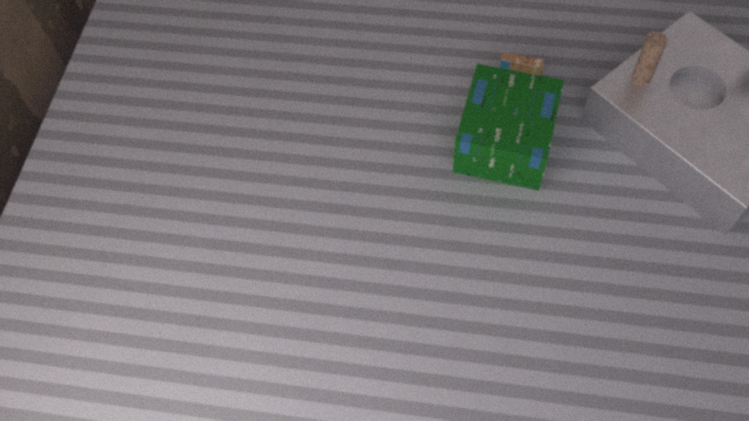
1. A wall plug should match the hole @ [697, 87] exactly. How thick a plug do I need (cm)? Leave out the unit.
5.3
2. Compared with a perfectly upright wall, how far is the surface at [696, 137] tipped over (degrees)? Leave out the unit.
90
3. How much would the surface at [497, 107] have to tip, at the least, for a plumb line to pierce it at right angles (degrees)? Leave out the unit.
0
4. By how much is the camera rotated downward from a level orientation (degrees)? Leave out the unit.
60
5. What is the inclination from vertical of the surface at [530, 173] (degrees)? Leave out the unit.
0
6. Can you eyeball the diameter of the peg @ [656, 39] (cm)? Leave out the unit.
1.9
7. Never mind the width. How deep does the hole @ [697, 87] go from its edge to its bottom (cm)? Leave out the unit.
1.6
